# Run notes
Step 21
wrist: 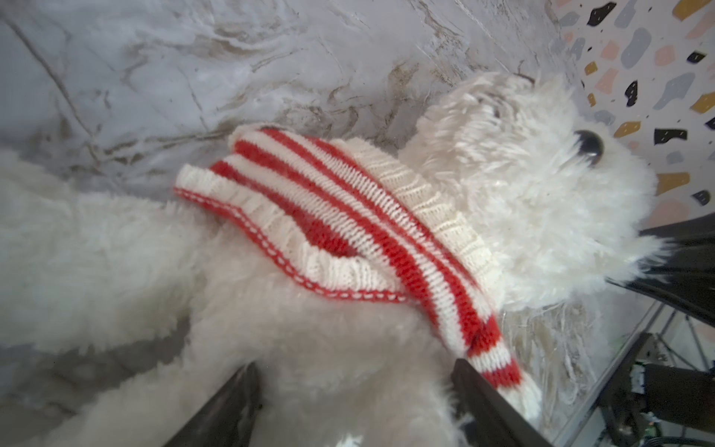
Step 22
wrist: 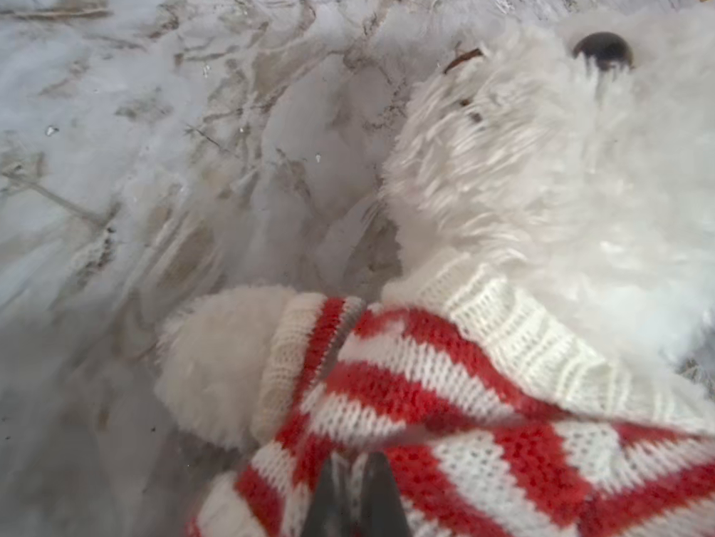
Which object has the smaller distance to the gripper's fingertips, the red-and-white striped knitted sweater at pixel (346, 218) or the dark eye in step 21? The red-and-white striped knitted sweater.
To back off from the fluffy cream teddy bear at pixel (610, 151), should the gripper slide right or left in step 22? Left.
